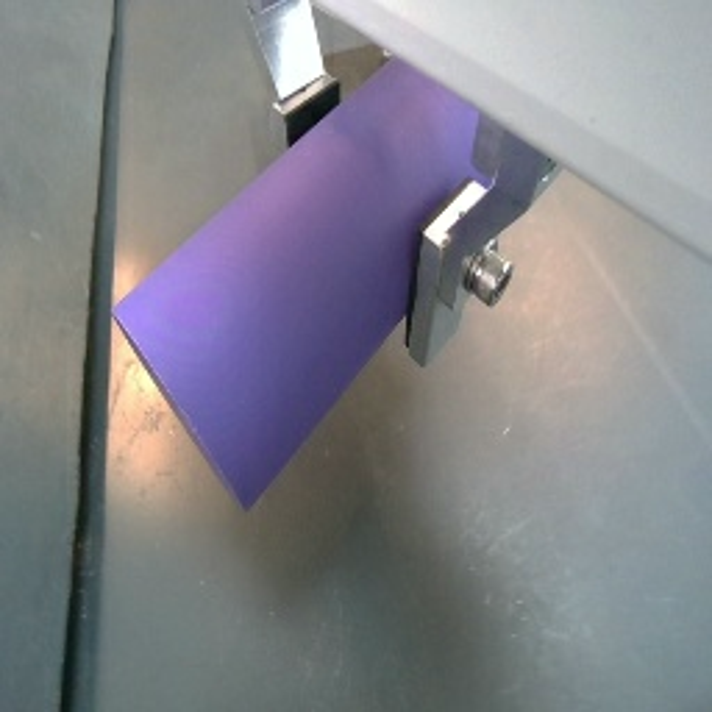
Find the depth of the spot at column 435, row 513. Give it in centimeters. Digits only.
16.8

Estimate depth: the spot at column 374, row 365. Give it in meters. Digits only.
0.199

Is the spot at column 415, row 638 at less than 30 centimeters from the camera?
yes

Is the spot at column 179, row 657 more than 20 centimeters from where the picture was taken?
no

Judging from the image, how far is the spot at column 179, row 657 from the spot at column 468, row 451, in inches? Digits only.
4.8

